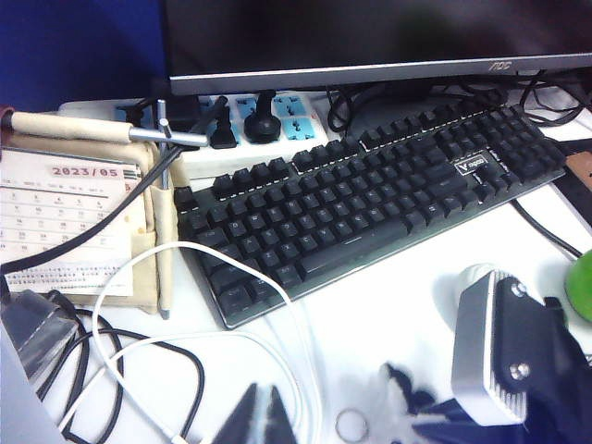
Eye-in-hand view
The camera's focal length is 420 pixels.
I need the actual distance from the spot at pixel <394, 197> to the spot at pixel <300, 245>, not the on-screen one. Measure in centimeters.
about 11.4 centimetres

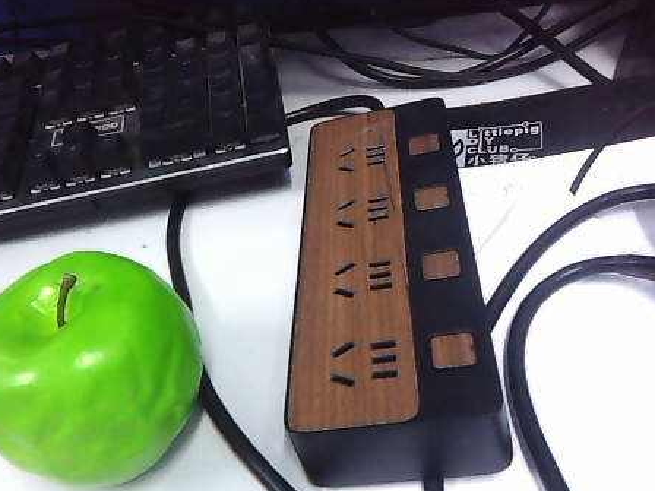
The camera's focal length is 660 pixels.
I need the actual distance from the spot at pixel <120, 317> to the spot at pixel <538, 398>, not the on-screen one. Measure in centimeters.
about 15.3 centimetres

